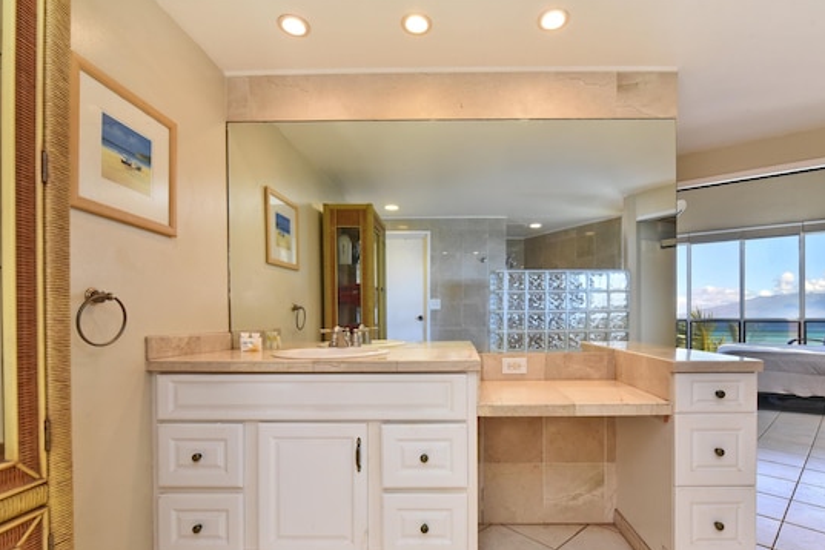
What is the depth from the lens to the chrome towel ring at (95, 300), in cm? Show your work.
Opposite edges: (100, 290), (100, 347)
True size across the view ≈ 17.7 cm
Size in the image = 347 − 290 = 57 px
Focal length ≈ 390 px
Depth = focal length × true size / size in the image = 390 × 17.7 / 57 = 121.1 cm
